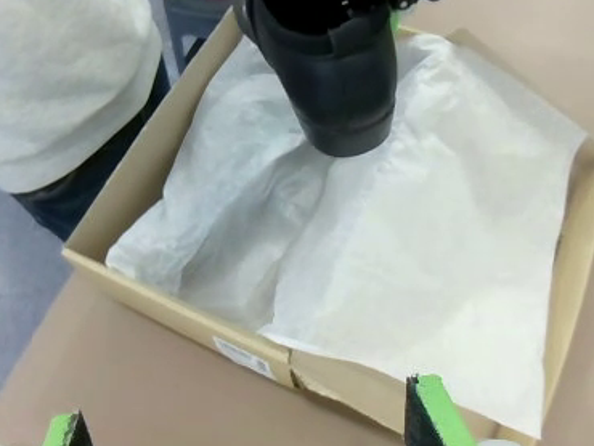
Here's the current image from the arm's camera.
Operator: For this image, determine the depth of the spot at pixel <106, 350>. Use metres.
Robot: About 0.539 m
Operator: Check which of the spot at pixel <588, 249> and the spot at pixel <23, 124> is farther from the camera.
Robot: The spot at pixel <23, 124>
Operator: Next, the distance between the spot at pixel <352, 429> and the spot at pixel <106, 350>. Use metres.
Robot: About 0.247 m
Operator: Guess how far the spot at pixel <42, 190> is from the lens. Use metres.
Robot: About 0.740 m
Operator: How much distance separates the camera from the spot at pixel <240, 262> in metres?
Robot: About 0.565 m
